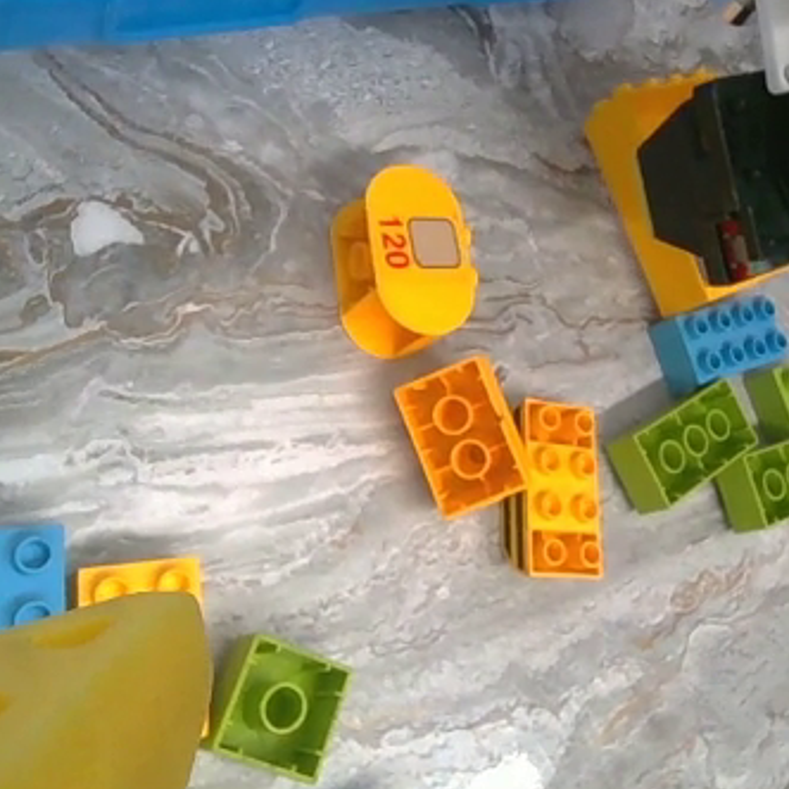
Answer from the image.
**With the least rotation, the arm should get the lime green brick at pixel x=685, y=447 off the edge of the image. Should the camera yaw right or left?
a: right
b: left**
b

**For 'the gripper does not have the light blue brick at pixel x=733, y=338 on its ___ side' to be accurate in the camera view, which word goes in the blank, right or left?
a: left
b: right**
a

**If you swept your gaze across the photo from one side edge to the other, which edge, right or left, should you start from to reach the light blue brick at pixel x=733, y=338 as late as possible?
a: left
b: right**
a

